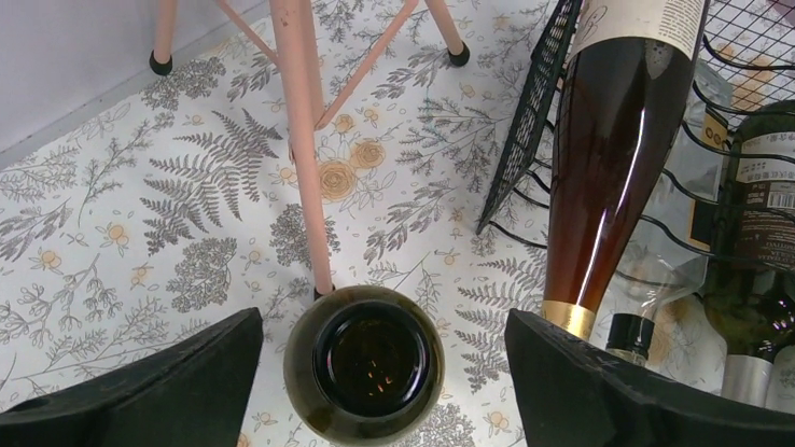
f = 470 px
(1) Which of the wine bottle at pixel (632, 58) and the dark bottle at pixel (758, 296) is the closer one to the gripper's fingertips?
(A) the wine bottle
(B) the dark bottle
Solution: A
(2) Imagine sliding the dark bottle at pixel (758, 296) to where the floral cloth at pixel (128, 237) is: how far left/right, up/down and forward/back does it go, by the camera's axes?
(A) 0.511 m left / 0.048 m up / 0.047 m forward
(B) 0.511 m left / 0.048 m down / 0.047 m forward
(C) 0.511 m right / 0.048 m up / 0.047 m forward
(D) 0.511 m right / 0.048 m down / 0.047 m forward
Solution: A
